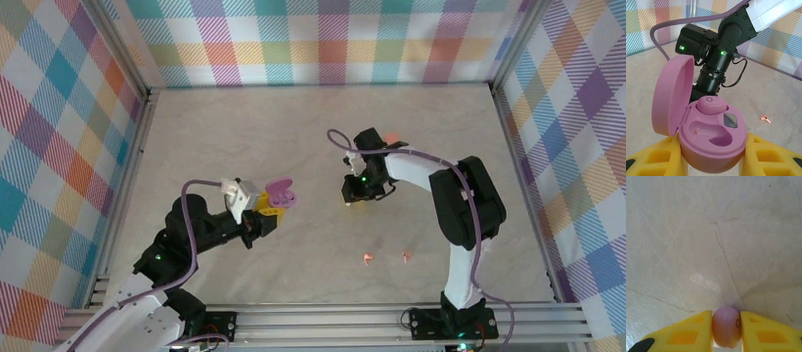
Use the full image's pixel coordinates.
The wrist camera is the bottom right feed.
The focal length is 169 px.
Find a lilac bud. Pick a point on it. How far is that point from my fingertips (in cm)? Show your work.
Where the fingertips would meet: pixel (726, 320), depth ≈ 9.3 cm
Lilac bud: pixel (726, 328), depth ≈ 8.1 cm
Forward = object depth - fingertip depth = 8.1 - 9.3 = -1.2 cm
Right of the fingertips ≈ 0.0 cm
Down from the fingertips ≈ 0.0 cm
Straight-line distance = sqrt(forward^2 + right^2 + down^2) = sqrt((-1.2)^2 + 0.0^2 + 0.0^2) = 1.2 cm
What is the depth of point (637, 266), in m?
0.12
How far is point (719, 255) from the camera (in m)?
0.09
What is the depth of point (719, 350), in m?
0.11
